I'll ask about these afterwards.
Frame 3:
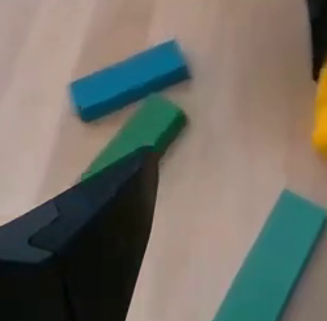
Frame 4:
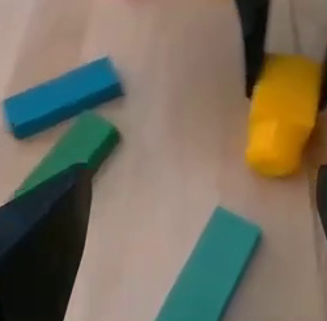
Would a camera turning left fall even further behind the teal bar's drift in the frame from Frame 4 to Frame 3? yes
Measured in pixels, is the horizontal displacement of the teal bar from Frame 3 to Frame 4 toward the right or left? left
